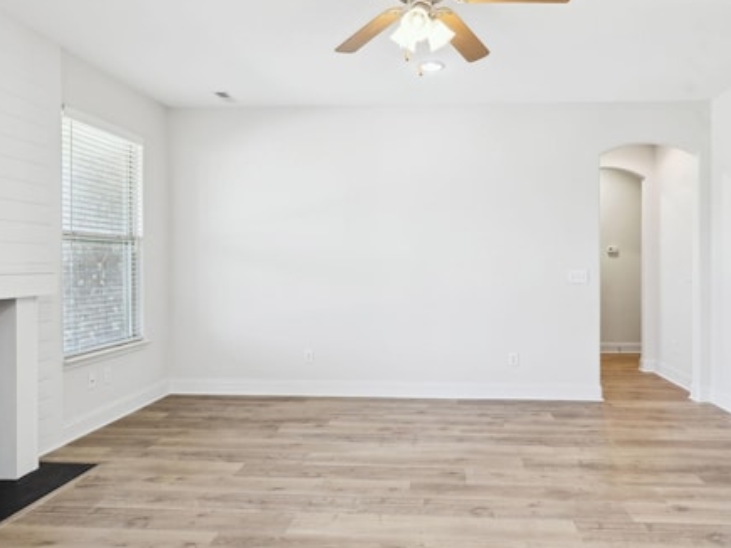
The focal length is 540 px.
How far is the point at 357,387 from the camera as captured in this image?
5.21 meters

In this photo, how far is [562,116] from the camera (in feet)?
16.0

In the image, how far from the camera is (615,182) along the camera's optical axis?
7693 millimetres

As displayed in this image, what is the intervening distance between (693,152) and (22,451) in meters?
5.67

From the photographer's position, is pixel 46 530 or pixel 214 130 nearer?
pixel 46 530

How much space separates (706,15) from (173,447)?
440 centimetres

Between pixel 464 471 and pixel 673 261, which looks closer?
pixel 464 471

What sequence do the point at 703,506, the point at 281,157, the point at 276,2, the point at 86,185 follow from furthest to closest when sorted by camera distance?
the point at 281,157 → the point at 86,185 → the point at 276,2 → the point at 703,506

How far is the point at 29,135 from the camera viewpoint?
3.62 metres

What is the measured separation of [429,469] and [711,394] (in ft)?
9.98

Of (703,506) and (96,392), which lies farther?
(96,392)

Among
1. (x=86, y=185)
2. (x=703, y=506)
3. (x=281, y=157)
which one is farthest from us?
(x=281, y=157)

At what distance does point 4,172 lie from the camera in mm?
3431

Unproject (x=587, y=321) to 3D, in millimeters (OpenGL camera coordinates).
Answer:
(2095, -451, -4866)

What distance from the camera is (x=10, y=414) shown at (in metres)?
3.40

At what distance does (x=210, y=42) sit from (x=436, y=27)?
187 cm

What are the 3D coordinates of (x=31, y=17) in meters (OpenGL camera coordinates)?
(-1.99, 1.54, -3.46)

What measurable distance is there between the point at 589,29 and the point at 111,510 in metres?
3.87

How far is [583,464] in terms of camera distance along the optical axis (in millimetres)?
3288

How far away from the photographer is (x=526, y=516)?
263 cm

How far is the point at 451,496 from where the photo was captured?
2910 millimetres

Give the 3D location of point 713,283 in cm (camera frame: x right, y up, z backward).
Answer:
(316, -8, -456)

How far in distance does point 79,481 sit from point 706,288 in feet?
16.6
